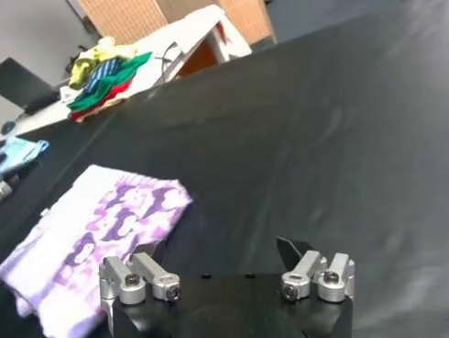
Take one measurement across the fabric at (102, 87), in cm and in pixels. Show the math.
True size ≈ 32.0 cm
Endpoints: (73, 110), (149, 53)
Size in pixels = √((149 − 73)² + (110 − 53)²) = 95 px
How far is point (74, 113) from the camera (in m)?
0.93
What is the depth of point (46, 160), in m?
0.84
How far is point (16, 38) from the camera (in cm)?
325.6
